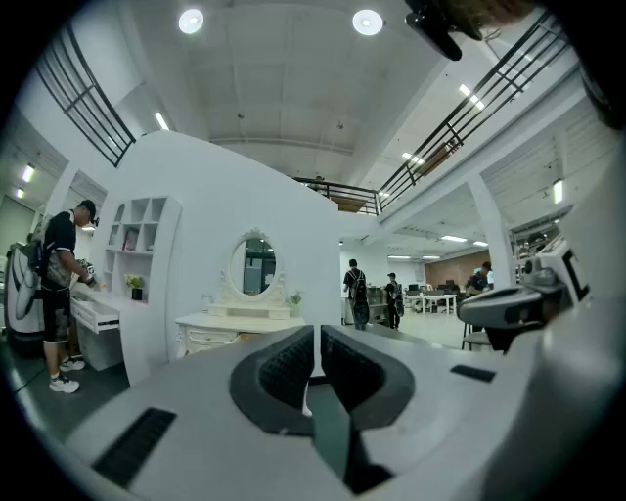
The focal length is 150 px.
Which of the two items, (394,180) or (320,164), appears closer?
(394,180)

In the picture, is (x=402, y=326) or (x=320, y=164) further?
(x=320, y=164)

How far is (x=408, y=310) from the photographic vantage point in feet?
16.851

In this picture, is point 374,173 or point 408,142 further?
point 374,173

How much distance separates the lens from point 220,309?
1.091 meters

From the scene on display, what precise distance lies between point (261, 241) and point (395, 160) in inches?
231.34

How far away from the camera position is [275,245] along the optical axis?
143.1 centimetres

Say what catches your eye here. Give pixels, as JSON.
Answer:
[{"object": "oval mirror", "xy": [253, 266]}]

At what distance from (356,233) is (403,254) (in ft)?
9.099

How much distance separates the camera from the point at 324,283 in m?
1.478

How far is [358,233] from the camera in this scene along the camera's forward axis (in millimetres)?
3652

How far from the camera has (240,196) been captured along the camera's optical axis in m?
1.543

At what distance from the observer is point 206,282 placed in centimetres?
126.0

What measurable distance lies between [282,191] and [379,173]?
17.116ft

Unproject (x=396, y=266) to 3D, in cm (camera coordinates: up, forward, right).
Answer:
(-62.2, 550.3, 335.5)

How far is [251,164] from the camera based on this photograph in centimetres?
167.6

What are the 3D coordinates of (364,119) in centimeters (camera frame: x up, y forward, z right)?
(426.0, 366.7, 162.3)

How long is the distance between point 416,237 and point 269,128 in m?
5.951
